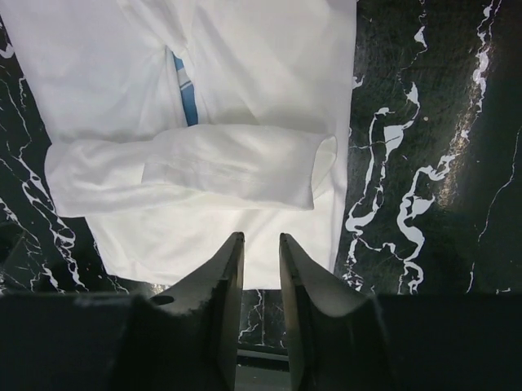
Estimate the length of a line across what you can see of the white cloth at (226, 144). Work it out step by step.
Real size ~ 22.2 cm
Endpoints: (53, 144), (347, 144)
Size in pixels = 347 - 53 = 294 px
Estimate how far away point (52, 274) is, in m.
0.354
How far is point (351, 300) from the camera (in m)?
0.073
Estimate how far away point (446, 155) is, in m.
0.222
